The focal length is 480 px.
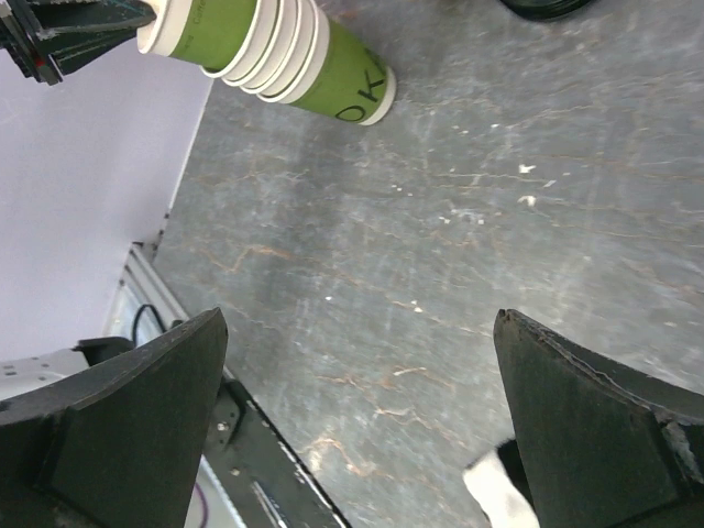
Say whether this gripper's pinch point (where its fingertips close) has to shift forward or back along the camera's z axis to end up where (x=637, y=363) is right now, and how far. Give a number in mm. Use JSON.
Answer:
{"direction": "forward", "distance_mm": 143}

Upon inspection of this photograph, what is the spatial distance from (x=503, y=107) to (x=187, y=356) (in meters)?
0.334

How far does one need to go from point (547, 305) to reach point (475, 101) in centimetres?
17.5

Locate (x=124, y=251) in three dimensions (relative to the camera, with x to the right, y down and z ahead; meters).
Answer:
(-0.385, -0.022, 0.814)

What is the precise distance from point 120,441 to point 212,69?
0.348m

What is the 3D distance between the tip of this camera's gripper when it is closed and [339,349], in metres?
0.325

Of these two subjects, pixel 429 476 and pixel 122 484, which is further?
pixel 429 476

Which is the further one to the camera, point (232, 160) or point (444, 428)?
point (232, 160)

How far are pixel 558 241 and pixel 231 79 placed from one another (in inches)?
10.89

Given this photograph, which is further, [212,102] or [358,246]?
[212,102]

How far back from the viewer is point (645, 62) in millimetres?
304

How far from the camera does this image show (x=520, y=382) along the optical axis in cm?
12.3

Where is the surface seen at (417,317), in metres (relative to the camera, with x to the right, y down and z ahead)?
(0.057, 0.046, 0.409)

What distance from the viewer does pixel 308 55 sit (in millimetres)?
372

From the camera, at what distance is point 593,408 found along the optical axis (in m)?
0.084

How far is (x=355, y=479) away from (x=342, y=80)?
1.169 ft

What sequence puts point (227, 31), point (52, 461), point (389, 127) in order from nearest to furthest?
point (52, 461) → point (227, 31) → point (389, 127)

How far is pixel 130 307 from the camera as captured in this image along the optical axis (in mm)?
796

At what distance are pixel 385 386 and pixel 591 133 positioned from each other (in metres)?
0.262

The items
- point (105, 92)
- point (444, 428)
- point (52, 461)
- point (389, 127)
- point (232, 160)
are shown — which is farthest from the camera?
point (105, 92)

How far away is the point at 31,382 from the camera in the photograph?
0.460 m

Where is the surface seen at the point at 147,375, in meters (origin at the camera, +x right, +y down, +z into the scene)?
(-0.041, 0.023, 0.097)

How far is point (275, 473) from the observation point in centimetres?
51.3

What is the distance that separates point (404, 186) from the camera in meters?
0.431

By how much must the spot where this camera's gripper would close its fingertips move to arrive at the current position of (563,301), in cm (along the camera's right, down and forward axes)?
(14.5, 0.9, 17.7)

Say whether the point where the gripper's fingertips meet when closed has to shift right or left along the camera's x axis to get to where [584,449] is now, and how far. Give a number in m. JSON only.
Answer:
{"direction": "right", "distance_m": 0.042}

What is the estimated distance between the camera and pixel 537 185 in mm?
346
